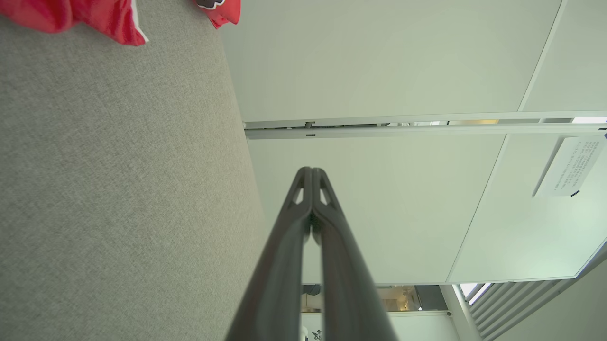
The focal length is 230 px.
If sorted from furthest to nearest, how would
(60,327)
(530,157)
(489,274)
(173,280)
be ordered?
(489,274), (530,157), (173,280), (60,327)

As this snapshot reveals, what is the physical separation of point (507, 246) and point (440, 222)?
1.503ft

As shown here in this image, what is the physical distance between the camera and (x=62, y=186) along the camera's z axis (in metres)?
0.136

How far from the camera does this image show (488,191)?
102.4 centimetres

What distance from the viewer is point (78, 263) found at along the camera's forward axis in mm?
145

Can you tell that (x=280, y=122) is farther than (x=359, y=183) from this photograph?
No

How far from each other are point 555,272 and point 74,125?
2.075 meters

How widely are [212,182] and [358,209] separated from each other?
905 mm

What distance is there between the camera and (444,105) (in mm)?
816

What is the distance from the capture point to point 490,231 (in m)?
1.158

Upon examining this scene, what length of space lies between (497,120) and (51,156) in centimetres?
112.7

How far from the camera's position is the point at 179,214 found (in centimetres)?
24.6

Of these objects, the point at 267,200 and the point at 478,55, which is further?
the point at 267,200

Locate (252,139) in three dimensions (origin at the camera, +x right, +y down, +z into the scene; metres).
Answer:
(-0.207, -0.091, 0.932)

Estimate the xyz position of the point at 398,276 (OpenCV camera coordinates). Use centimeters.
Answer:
(56.6, 68.5, 137.5)

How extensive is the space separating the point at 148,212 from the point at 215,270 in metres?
0.156

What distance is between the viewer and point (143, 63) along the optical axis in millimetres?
200

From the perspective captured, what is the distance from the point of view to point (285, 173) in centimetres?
101.4

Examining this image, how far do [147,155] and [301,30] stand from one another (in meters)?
0.654

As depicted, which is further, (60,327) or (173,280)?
(173,280)

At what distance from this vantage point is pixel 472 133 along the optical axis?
87.1 cm

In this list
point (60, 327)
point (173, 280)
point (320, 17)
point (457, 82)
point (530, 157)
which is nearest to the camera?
point (60, 327)

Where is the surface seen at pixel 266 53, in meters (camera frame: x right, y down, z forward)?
(-0.119, -0.353, 0.746)
